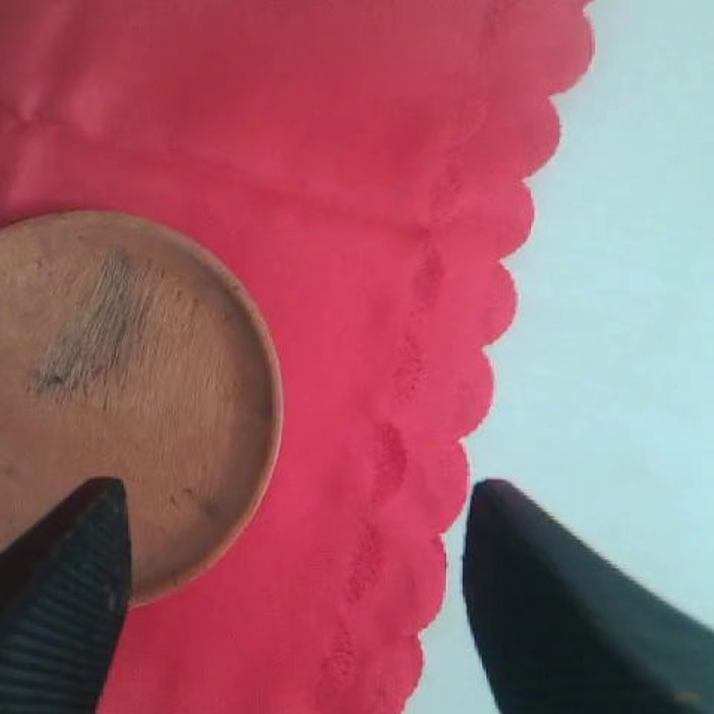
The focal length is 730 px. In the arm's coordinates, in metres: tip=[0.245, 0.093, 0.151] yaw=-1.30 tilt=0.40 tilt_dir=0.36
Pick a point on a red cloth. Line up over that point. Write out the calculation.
Red cloth: at (348, 145)
Spot straight below the gripper: (306, 433)
Gap right in the image ≈ 0.015 m
Gap up in the image ≈ 0.115 m
Image right, in the arm's axes = (cos(yaw), sin(yaw)) = (cos(-1.30), sin(-1.30)) = (0.267, -0.964)
Image up, in the arm's axes = (-sin(yaw), cos(yaw)) = (0.964, 0.267)
Move = gap right × image right + gap up × image up = 0.015 × (0.267, -0.964) + 0.115 × (0.964, 0.267) = (0.115, 0.016) m
New position = tip + move = (0.245, 0.093) + (0.115, 0.016) = (0.360, 0.109) m
Distance to move = √(0.115² + 0.016²) = 0.116 m
Lined up already (within 0.02 m)? 0.116 ≥ 0.02, so no
